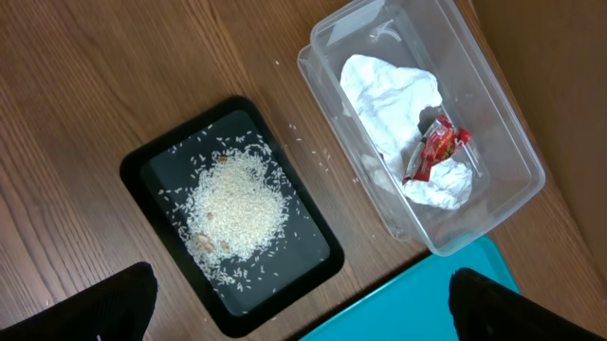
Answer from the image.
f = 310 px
| finger-to-black tray near (156,167) gap (centimetres) | 37 |
